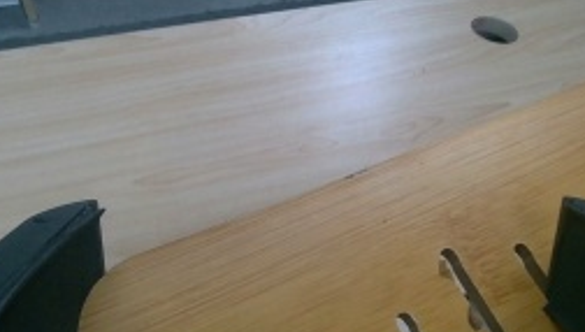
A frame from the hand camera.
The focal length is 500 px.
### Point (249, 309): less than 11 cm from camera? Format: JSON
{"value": true}

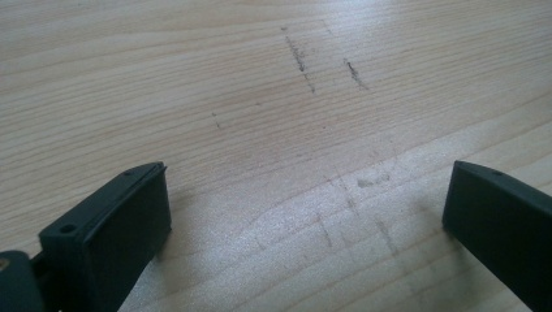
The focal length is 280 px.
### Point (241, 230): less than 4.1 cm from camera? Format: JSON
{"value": false}

